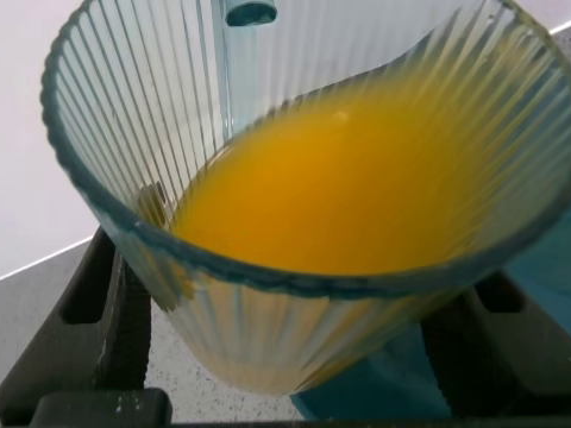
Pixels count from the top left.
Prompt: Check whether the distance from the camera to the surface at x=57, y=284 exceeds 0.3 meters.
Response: Yes.

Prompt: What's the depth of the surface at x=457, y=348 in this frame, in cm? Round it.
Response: 9 centimeters.

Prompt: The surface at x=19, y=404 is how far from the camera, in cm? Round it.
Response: 6 centimeters.

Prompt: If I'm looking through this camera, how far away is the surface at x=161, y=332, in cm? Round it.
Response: 39 centimeters.

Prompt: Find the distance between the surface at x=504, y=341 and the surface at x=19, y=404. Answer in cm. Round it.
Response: 8 centimeters.

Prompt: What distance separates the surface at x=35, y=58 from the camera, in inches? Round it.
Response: 12 inches.

